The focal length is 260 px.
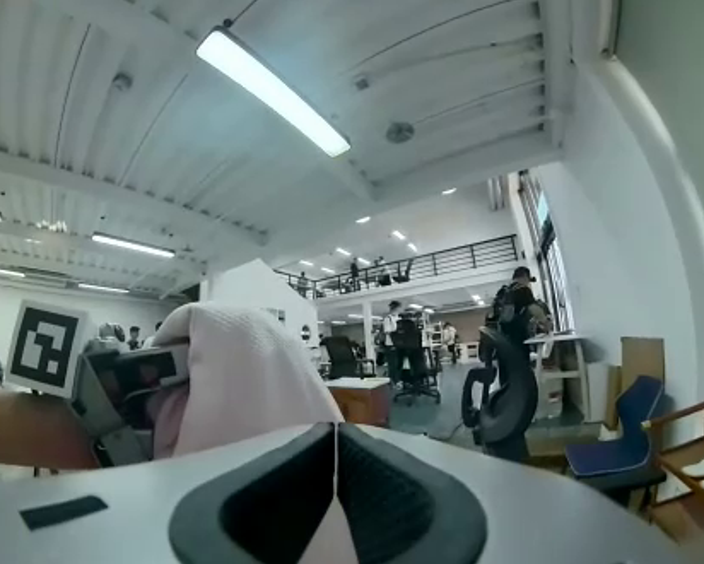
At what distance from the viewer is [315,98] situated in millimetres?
1694

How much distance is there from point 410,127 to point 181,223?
3.10 metres

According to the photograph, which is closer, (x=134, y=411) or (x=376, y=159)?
(x=134, y=411)

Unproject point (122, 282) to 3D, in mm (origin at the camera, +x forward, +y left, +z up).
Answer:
(4333, 4856, 32)

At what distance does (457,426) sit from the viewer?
7.621 ft

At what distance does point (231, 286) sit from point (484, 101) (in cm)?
488.6

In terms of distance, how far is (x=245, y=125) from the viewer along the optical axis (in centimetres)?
185.8

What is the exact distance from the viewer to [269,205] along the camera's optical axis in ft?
10.26

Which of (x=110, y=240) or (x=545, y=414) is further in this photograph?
(x=110, y=240)

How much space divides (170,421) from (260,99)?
5.528 ft

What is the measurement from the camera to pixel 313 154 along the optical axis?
2334 millimetres

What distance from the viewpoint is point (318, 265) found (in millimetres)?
5960

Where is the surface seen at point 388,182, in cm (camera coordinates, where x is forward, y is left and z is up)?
(282.5, -42.0, 113.0)

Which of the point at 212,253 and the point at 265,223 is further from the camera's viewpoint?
the point at 212,253

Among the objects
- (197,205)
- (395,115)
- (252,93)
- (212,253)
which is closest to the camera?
(252,93)

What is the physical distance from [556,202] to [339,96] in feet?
9.15

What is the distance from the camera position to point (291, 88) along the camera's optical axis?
125.5cm

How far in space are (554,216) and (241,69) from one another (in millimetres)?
3730

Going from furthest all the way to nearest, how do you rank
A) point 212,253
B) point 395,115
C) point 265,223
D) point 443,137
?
point 212,253, point 265,223, point 443,137, point 395,115

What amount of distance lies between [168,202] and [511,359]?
140.01 inches

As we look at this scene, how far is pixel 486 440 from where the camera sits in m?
0.35

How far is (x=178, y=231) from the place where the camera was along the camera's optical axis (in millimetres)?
3367

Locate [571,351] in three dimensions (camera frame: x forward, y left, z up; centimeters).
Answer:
(219.7, -228.8, -68.8)
